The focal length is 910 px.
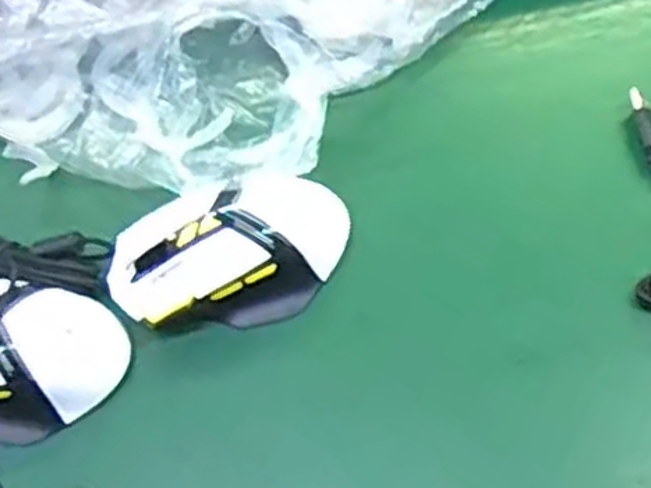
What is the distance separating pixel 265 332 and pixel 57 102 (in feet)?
0.600

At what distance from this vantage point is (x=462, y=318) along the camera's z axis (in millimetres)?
462

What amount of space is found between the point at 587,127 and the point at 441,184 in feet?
0.294

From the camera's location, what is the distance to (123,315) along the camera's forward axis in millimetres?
453

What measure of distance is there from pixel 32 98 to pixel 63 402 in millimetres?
178

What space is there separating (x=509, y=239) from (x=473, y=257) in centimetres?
2.2

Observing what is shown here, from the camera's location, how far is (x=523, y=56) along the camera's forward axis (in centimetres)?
50.8

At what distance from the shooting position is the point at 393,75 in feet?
1.644

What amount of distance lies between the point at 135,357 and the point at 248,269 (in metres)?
0.070

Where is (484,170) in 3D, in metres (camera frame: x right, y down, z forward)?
(0.086, -0.040, 0.485)

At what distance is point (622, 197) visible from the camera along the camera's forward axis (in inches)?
18.80

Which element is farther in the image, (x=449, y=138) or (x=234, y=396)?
(x=449, y=138)

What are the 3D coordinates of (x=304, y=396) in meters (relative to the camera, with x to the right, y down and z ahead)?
(-0.010, 0.073, 0.445)

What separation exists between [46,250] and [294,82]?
155 millimetres

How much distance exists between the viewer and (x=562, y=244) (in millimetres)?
473

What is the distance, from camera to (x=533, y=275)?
1.532ft

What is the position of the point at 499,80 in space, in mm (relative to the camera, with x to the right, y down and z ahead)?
(98, -92, 503)

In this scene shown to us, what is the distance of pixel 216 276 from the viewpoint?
436 mm

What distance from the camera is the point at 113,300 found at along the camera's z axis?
0.454 m
